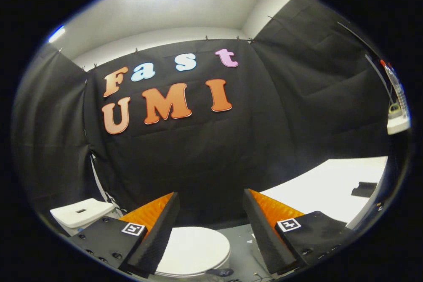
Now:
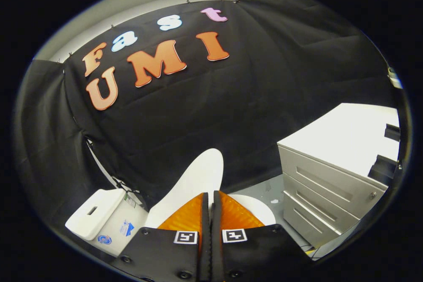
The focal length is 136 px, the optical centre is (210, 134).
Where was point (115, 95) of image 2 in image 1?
[126, 125]
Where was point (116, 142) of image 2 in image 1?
[116, 165]
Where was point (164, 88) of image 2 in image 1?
[168, 131]
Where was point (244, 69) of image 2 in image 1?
[244, 122]
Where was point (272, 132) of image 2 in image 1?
[261, 183]
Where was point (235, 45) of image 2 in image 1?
[239, 95]
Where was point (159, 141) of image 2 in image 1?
[155, 175]
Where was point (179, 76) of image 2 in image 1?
[183, 122]
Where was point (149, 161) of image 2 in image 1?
[142, 190]
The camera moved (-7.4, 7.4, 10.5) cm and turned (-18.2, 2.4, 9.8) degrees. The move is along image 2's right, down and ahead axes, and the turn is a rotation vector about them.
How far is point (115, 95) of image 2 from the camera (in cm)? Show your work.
Same point in image 1: (126, 125)
Lens distortion: too large to triangulate
Estimated depth ≈ 80.7 cm
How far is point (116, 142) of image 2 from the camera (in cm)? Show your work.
Same point in image 1: (116, 165)
Lens distortion: too large to triangulate
Estimated depth ≈ 92.3 cm
